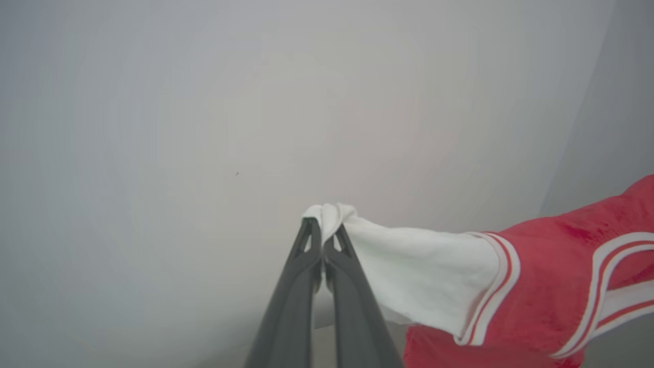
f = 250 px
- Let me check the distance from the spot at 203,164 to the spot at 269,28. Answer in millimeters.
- 248 millimeters
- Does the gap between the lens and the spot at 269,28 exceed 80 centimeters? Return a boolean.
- False
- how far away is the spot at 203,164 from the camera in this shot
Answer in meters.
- 0.439 meters
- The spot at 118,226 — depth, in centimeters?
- 44.9 centimeters
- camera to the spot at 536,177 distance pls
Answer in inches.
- 23.0 inches
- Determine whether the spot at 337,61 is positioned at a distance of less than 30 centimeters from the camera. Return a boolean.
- False
